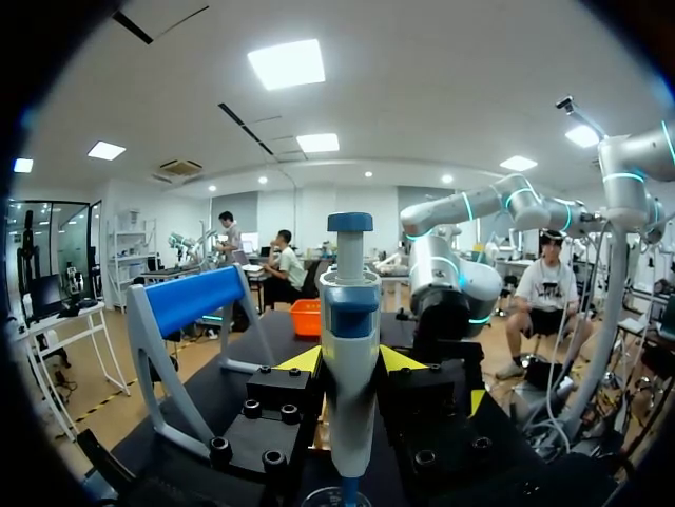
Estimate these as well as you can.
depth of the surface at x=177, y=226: 4.3 m
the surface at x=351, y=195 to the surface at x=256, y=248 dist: 2.9 m
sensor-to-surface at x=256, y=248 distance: 5.7 m
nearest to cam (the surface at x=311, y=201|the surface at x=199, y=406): the surface at x=199, y=406
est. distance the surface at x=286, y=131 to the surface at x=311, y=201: 2.8 m
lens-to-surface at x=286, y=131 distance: 2.6 m
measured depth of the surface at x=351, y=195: 5.5 m
